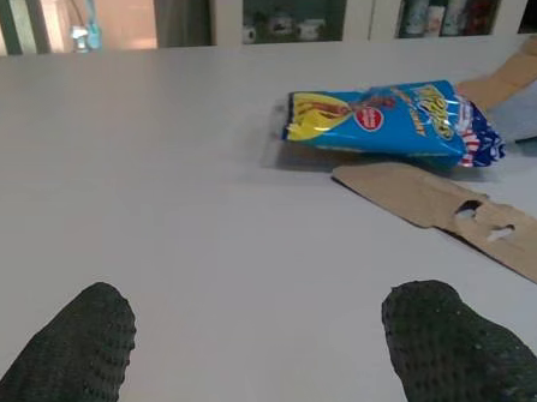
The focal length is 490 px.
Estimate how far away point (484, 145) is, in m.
0.295
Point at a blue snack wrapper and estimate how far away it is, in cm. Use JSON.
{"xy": [427, 123], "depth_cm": 30.2}
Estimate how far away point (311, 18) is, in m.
1.066
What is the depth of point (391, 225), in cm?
26.4
